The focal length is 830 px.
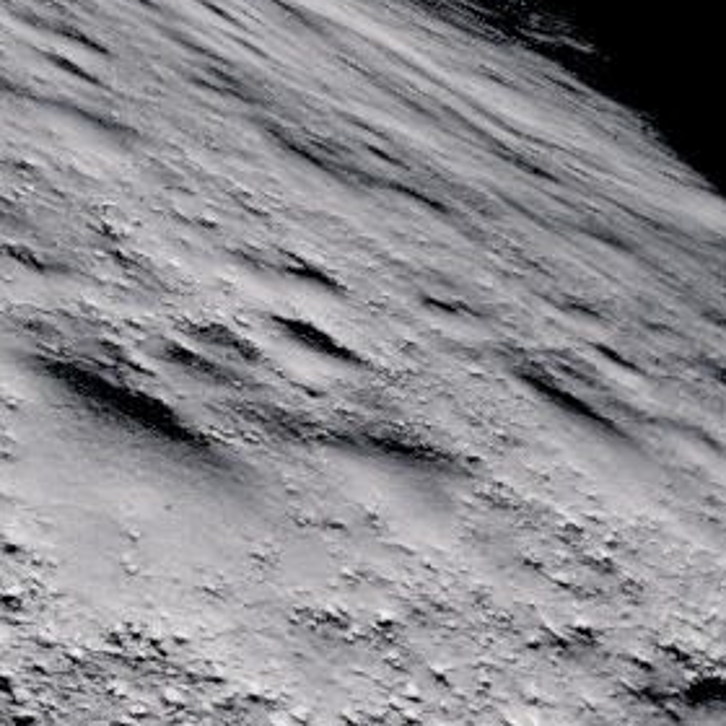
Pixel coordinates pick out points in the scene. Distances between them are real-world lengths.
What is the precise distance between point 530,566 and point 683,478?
2.84 m

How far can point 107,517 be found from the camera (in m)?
3.38

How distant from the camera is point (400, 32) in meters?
20.1

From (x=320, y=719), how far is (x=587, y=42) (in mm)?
25842

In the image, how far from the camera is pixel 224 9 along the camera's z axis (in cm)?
1379

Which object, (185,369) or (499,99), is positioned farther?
(499,99)

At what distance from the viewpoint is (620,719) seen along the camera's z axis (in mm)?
3839

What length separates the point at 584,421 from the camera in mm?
6941

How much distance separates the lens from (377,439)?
5.04m

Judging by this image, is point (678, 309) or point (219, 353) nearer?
point (219, 353)

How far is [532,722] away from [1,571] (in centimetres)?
235

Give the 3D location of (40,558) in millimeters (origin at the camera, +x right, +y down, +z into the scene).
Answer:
(-1227, 746, 3020)

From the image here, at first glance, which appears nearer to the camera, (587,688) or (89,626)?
(89,626)

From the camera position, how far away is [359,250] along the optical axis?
25.6 feet

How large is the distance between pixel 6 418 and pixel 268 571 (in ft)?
4.37

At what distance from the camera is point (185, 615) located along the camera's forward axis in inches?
123

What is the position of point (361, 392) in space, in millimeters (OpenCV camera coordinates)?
(-12, 230, 5464)

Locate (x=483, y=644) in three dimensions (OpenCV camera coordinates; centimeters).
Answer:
(59, 136, 384)

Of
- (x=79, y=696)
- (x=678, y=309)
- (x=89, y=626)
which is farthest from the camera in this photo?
(x=678, y=309)

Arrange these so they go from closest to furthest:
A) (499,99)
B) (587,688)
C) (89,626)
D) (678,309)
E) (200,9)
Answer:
(89,626)
(587,688)
(678,309)
(200,9)
(499,99)

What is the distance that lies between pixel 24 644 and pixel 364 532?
1.90 m

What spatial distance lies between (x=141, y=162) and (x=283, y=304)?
194cm

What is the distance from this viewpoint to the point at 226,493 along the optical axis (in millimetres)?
3900
